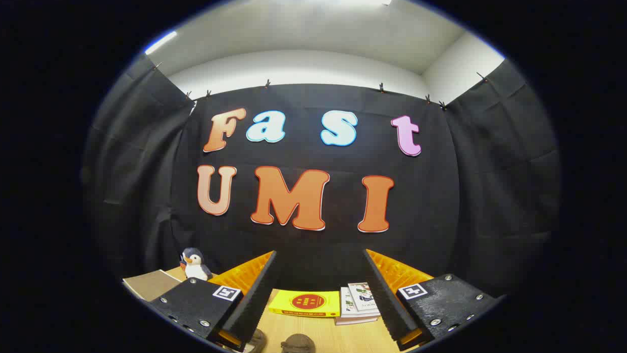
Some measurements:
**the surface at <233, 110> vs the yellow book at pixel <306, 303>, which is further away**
the surface at <233, 110>

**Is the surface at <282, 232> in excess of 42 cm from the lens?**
yes

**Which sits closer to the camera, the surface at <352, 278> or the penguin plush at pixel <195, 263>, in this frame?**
the penguin plush at pixel <195, 263>

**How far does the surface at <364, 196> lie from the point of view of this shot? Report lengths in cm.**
approx. 74.6 cm

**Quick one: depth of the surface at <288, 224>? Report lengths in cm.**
approx. 73.6 cm

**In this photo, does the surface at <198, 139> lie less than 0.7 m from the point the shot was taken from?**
no

